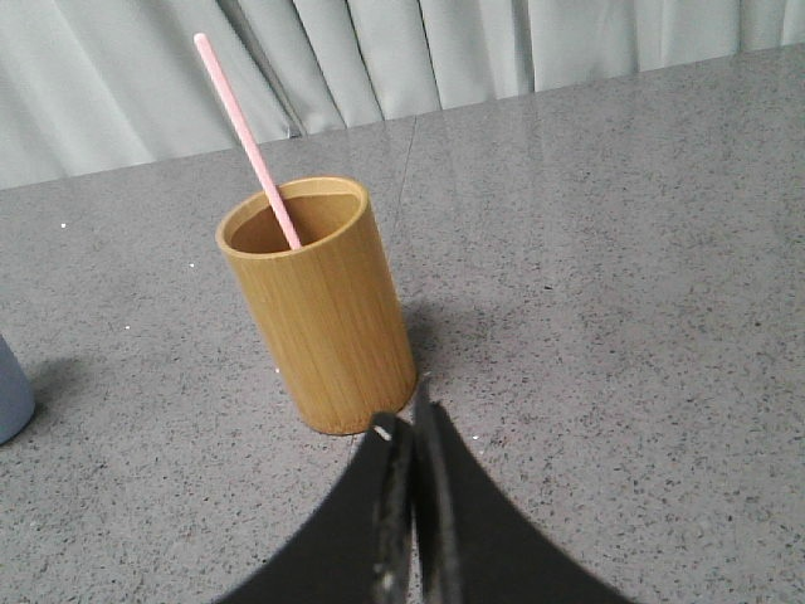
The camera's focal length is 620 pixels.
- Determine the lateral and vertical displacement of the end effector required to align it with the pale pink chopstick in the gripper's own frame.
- Correction is 86 millimetres to the left and 27 millimetres up.
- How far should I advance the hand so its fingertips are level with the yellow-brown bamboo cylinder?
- Close to 189 millimetres.
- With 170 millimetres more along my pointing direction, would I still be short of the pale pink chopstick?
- yes
